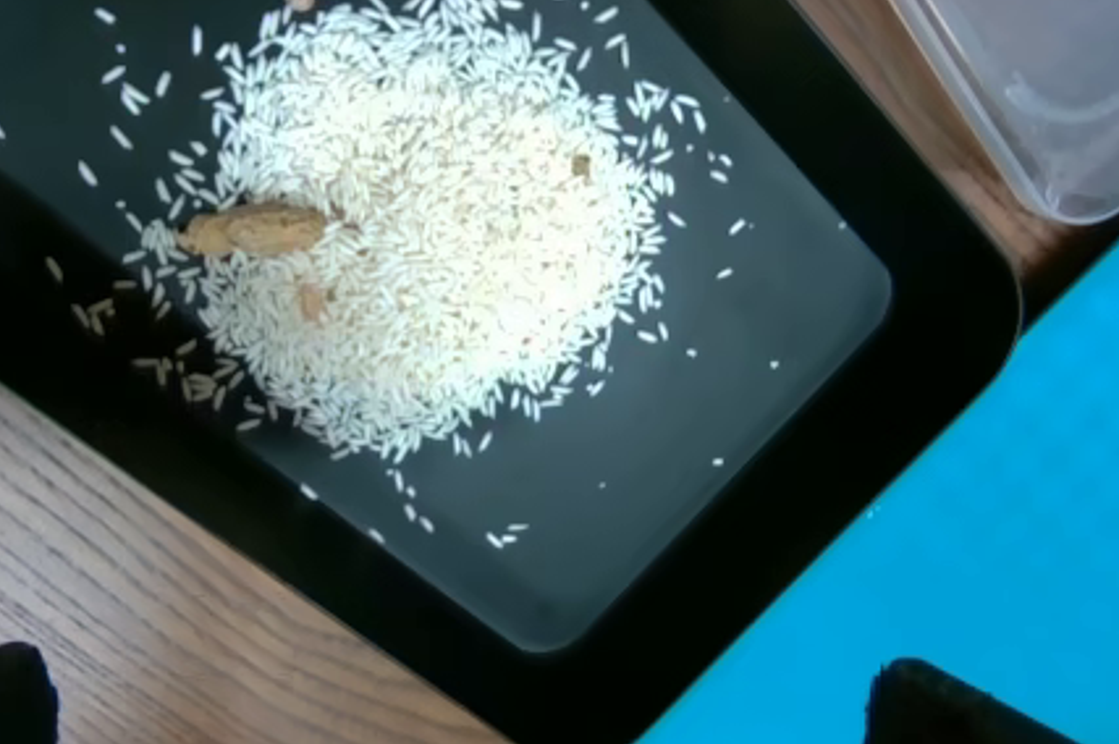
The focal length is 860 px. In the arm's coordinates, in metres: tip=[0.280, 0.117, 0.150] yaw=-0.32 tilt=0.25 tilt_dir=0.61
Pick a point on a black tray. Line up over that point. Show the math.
Black tray: pixel (556, 637)
Going straight down, the gripper lands at: (377, 373)
Error right in the image: about 0.057 m
Error up in the image: about -0.091 m
Image right, in the arm's axes = (cos(yaw), sin(yaw)) = (cos(-0.32), sin(-0.32)) = (0.949, -0.315)
Image up, in the arm's axes = (-sin(yaw), cos(yaw)) = (0.315, 0.949)
Move = error right * image right + error up * image up = 0.057 * (0.949, -0.315) + (-0.091) * (0.315, 0.949) = (0.025, -0.104) m
Target = tip + move = (0.280, 0.117) + (0.025, -0.104) = (0.305, 0.013) m
Distance to move = sqrt(0.025^2 + (-0.104)^2) = 0.107 m
Lined up to begin with (within 0.02 m)? 0.107 >= 0.02, so no
